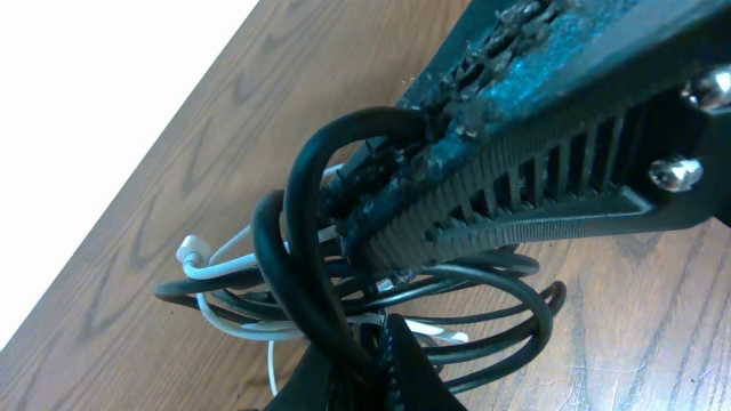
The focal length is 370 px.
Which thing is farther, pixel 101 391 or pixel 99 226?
pixel 99 226

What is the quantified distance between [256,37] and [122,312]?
1.323ft

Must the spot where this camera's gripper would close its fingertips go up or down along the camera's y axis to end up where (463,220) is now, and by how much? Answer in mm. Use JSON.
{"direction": "up", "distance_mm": 31}

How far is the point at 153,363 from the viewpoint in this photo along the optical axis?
0.374m

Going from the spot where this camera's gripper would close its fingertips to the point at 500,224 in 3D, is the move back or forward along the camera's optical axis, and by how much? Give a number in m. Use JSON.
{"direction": "back", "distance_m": 0.024}

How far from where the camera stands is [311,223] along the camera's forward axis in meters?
0.068

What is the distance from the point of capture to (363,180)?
0.225ft

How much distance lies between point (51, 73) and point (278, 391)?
0.404 meters

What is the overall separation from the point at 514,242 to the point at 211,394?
36.4 centimetres

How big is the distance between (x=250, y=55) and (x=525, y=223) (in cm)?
54.2

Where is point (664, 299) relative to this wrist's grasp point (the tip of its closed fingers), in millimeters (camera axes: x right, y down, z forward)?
(227, 38, 184)

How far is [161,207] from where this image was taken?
457 mm

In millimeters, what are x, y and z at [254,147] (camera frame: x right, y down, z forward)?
(-140, -71, 455)

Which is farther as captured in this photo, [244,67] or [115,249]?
[244,67]

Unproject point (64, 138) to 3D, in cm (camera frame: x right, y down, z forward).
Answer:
(-34.8, -7.7, 42.0)

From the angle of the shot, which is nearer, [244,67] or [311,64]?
[311,64]

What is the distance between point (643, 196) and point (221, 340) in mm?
379

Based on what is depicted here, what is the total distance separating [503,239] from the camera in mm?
75

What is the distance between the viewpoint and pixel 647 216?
0.071 meters

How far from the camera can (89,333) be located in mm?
411

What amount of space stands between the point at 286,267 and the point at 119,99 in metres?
0.505

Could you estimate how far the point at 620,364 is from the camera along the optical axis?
0.271 metres

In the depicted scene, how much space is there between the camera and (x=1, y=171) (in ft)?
1.258

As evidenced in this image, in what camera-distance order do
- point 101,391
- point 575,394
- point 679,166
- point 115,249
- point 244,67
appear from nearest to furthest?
point 679,166 < point 575,394 < point 101,391 < point 115,249 < point 244,67

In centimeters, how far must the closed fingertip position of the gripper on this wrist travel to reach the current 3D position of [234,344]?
31.1

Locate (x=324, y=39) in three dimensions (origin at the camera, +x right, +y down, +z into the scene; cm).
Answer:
(-5.8, -22.4, 49.7)

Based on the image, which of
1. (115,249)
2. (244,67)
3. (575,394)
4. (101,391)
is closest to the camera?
(575,394)
